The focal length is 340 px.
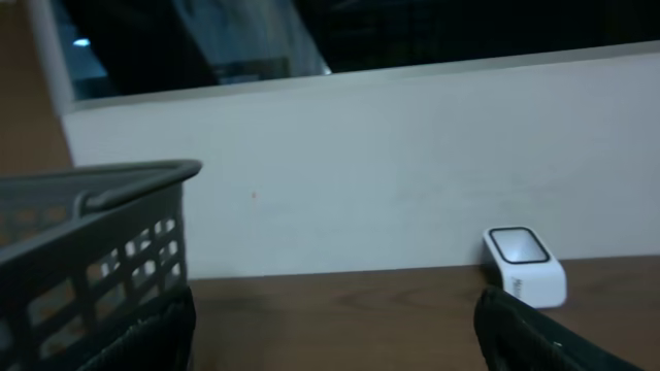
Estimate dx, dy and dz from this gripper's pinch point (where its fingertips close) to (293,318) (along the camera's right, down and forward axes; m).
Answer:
(-0.058, 0.171, 0.421)

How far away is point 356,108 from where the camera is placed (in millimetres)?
585

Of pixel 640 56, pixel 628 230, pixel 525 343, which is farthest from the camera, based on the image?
pixel 628 230

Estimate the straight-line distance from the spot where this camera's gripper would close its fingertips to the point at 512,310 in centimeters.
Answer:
4.7

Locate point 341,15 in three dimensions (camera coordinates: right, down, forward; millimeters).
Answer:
(19, -304, 593)

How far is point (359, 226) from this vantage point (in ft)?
2.08

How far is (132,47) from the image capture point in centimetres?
63.1

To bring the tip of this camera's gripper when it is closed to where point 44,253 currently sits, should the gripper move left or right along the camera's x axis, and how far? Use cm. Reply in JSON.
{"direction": "left", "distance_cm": 14.2}

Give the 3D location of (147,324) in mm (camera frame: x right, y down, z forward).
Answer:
(-43, 32, 77)

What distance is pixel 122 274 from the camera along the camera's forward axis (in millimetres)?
221

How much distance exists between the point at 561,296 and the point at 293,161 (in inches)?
18.63

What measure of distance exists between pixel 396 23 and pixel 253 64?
27.0cm

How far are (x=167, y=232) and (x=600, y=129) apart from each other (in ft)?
2.21

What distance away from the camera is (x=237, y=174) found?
62.8cm

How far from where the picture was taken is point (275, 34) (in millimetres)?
608

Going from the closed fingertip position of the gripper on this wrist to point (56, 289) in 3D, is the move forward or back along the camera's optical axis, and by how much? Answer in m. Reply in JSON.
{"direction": "forward", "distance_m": 0.076}

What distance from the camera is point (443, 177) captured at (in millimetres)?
600

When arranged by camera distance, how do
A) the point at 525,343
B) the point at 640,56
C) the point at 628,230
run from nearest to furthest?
1. the point at 525,343
2. the point at 640,56
3. the point at 628,230

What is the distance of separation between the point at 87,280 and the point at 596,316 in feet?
1.95

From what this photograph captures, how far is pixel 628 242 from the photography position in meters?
0.61

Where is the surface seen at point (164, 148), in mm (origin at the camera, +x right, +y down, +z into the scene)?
(-313, -71, 627)

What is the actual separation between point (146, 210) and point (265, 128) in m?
0.37

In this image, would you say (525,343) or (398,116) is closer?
(525,343)

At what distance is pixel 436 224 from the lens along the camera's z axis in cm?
62.2

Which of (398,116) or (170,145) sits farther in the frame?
(170,145)

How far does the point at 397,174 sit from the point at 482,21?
0.30 m
